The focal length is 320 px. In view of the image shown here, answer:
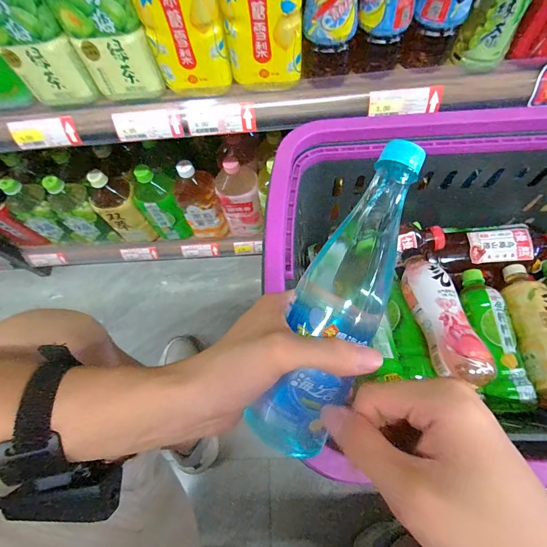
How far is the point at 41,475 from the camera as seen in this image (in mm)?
204

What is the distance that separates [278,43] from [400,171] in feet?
0.813

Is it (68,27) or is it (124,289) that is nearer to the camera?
(68,27)

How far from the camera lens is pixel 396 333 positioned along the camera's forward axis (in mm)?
466

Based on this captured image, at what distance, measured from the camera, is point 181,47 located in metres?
0.364

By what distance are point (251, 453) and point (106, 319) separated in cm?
52.5

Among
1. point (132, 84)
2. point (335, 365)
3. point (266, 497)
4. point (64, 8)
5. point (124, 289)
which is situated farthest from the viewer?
point (124, 289)

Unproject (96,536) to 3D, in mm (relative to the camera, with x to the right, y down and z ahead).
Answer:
(-148, 220, 263)

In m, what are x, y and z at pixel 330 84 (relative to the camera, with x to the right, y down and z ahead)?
(0.076, -0.254, 0.423)

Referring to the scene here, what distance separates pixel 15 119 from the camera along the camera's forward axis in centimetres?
43.9

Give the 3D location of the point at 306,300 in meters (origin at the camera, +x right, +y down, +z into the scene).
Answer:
(0.023, 0.019, 0.222)

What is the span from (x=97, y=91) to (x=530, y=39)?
544 millimetres

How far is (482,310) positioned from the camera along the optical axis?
0.471 m

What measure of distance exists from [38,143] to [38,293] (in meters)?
0.610

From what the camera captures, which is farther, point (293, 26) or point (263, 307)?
point (293, 26)

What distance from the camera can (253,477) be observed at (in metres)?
0.689

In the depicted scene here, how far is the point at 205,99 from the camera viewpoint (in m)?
0.419

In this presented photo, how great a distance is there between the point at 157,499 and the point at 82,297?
709 millimetres

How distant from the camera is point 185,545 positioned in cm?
33.8

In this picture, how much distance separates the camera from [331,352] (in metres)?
0.196

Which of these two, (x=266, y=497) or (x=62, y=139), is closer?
(x=62, y=139)

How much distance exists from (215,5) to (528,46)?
374 millimetres

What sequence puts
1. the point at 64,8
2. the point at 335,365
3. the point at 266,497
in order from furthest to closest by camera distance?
the point at 266,497 > the point at 64,8 > the point at 335,365
